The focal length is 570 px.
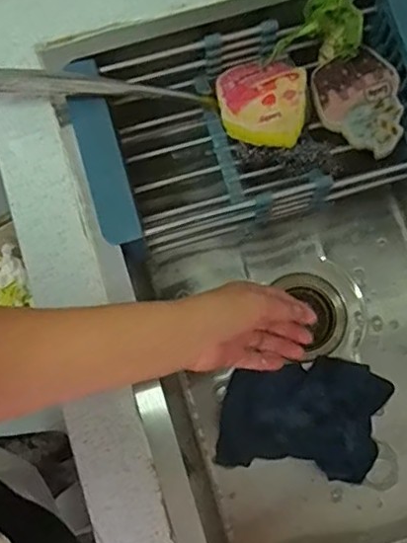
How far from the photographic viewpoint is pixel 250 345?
0.50m

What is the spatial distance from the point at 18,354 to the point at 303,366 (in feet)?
1.38

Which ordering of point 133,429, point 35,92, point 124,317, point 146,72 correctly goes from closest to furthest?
point 124,317, point 133,429, point 35,92, point 146,72

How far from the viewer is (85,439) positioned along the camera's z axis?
1.660ft

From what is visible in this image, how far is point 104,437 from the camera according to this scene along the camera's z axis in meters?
0.51

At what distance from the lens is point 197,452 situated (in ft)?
2.22

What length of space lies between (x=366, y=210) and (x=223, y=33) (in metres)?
0.36

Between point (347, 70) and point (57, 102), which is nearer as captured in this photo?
point (57, 102)

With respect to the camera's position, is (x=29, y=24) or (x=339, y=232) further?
(x=339, y=232)

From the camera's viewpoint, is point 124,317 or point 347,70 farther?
point 347,70

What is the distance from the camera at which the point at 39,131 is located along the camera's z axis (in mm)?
568

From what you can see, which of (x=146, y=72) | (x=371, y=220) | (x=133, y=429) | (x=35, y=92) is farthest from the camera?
(x=371, y=220)

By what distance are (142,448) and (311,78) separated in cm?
43.3

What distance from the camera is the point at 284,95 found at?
59.2 cm

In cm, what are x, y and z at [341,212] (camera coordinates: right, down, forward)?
(20.5, -8.7, 85.0)

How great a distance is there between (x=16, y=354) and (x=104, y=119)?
29.2cm

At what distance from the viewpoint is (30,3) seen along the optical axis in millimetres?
601

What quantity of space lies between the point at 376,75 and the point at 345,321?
292mm

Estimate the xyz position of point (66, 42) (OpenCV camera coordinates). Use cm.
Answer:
(-14.0, -23.4, 59.9)

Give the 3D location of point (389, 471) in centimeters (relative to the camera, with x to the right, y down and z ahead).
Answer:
(22.2, 23.9, 67.2)

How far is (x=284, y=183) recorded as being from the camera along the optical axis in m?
0.63

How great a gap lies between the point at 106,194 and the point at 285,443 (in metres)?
0.35

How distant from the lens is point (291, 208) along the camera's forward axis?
0.62 m
